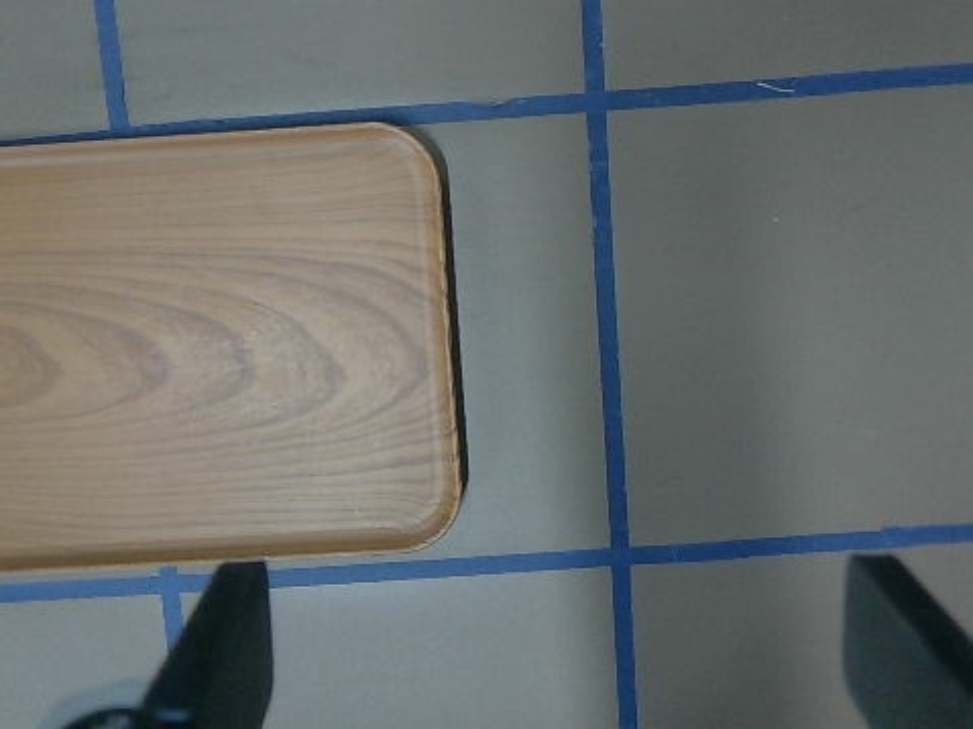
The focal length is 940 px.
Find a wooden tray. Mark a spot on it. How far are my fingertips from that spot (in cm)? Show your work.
Where the fingertips would meet: at (551, 582), depth ≈ 16.0 cm
Wooden tray: at (139, 351), depth ≈ 49.5 cm
Ahead = object depth - fingertip depth = 49.5 - 16.0 = 33.5 cm
Right of the fingertips ≈ -19.0 cm
Down from the fingertips ≈ -0.1 cm
Distance = √(ahead² + right² + down²) = √(33.5² + (-19.0)² + (-0.1)²) = 38.5 cm
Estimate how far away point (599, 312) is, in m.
0.491
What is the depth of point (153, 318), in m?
0.494
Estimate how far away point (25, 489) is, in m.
0.504
